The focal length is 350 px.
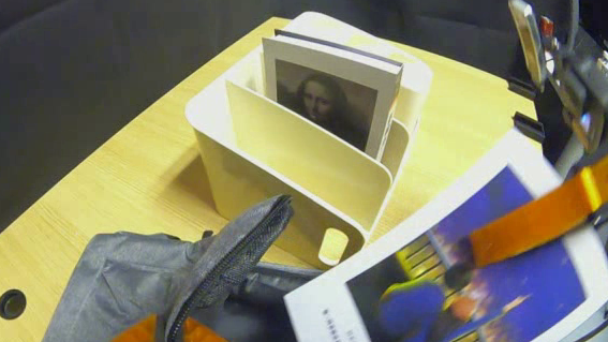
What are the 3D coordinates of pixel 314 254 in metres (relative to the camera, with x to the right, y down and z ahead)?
(0.019, 0.118, 0.428)

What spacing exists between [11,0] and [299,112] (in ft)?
1.333

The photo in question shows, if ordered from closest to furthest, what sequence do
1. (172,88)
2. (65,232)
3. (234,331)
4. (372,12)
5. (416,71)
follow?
(234,331) < (65,232) < (416,71) < (172,88) < (372,12)

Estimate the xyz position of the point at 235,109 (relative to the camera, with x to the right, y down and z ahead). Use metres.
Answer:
(-0.087, -0.091, 0.440)

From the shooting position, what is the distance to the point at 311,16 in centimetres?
56.9

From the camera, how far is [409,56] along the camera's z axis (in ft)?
1.838

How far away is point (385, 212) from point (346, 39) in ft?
1.069

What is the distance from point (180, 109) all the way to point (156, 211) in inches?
10.65

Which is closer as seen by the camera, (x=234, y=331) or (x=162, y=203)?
(x=234, y=331)

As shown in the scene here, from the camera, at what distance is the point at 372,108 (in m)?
0.384

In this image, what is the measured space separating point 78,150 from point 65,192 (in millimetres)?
91

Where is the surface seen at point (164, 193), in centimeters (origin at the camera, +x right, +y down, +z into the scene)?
(-21.7, 4.1, 50.4)

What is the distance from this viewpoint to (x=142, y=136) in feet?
1.919

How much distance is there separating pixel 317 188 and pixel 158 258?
0.776 ft

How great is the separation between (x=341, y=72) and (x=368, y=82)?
32 mm

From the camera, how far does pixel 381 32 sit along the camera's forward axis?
47.51 inches

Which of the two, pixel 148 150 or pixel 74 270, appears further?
pixel 148 150

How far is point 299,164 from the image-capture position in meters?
0.461

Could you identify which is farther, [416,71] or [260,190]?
[416,71]

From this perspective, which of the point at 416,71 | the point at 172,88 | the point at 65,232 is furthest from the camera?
the point at 172,88

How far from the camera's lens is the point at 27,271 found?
366 millimetres

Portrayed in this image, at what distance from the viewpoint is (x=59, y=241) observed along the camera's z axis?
41.2 centimetres

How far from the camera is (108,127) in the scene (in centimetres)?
55.1
